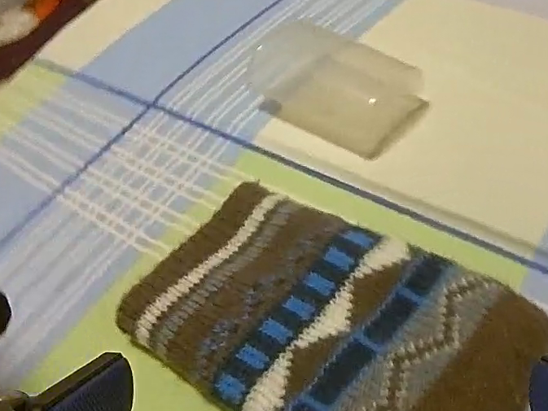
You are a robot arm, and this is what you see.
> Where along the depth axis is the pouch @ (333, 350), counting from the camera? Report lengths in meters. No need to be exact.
It's 0.20 m away.
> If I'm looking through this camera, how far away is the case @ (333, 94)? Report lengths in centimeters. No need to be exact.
31 cm or so.
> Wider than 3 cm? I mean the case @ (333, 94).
yep
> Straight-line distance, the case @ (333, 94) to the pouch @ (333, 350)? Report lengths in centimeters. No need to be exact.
Roughly 15 cm.
